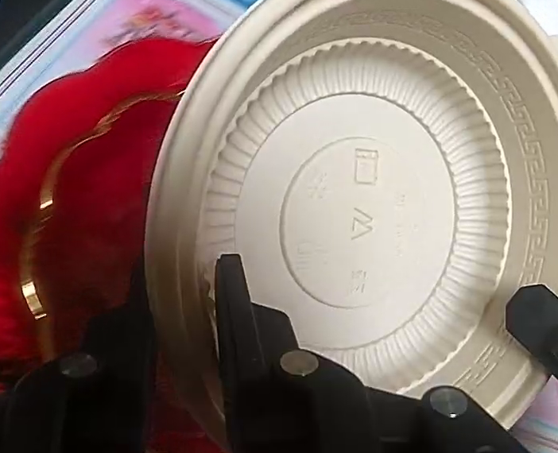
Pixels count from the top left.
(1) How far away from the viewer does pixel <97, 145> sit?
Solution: ~18.3 centimetres
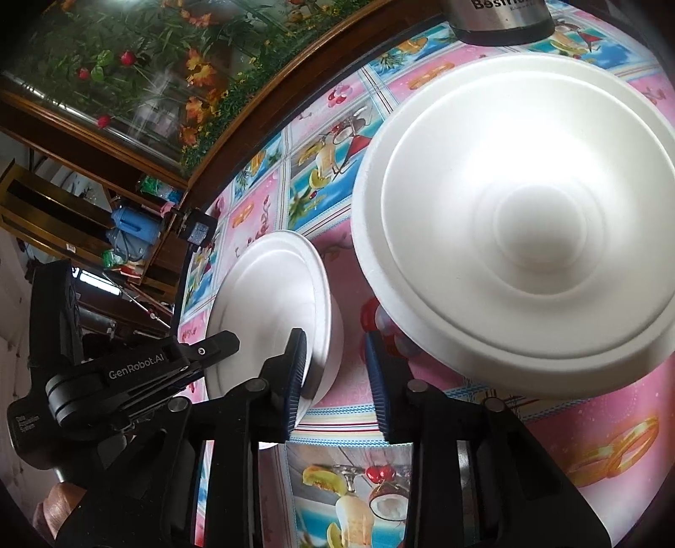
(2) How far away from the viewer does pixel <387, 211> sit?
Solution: ~10.1 centimetres
